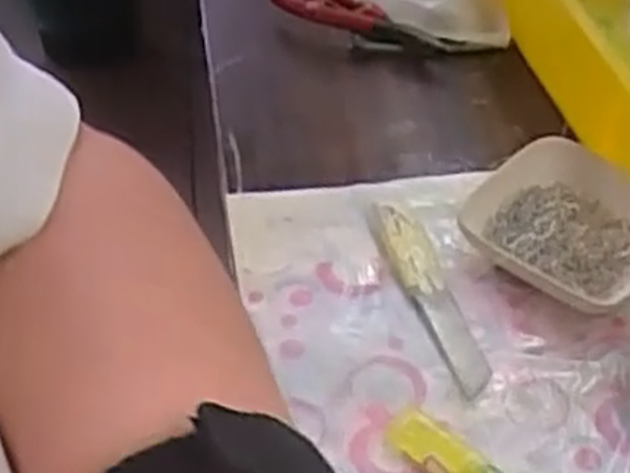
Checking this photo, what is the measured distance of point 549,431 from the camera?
45.4 centimetres

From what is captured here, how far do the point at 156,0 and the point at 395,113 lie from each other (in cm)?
84.7

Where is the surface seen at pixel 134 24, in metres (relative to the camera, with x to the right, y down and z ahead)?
(-0.246, -0.289, 1.446)

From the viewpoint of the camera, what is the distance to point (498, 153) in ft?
1.903

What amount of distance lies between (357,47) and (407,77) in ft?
0.121

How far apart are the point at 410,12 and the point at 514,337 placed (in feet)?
0.837

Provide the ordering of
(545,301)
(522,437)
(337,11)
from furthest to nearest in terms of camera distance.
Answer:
(337,11), (545,301), (522,437)

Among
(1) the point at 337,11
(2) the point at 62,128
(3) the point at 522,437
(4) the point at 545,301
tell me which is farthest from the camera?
(1) the point at 337,11

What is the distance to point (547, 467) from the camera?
1.443ft

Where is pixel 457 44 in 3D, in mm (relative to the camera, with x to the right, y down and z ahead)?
(89, -120, 651)

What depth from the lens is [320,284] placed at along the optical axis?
51.0 cm

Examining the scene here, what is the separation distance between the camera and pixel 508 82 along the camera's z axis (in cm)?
63.5

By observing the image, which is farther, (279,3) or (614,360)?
(279,3)

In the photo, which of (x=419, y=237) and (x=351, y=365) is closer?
(x=351, y=365)

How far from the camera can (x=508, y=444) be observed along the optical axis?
0.449 metres

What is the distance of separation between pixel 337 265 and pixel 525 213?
103 mm

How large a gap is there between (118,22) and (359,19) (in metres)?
0.868

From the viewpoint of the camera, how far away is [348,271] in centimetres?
51.7

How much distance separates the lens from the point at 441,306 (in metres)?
0.502

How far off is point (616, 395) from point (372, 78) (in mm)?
265

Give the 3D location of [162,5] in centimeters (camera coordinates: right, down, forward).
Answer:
(-20.1, -30.5, 139.5)

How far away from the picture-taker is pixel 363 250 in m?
0.527
